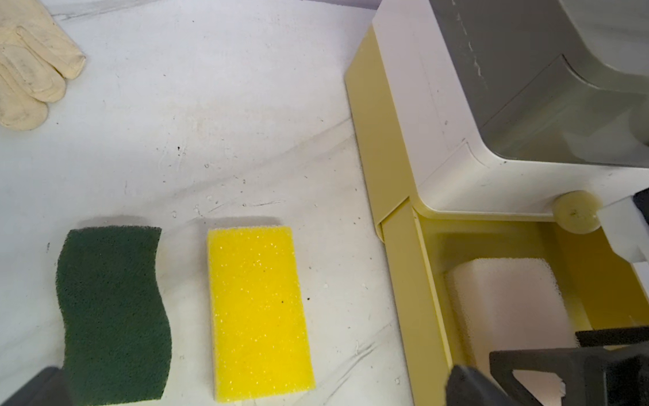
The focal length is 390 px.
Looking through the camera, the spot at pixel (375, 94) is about 37.8 centimetres away.
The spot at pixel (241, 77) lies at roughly 39.8 centimetres from the camera.
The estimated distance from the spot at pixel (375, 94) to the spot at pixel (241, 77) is 14.0 centimetres.
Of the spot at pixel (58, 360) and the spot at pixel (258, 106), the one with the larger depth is the spot at pixel (258, 106).
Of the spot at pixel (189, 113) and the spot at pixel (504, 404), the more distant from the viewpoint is the spot at pixel (189, 113).
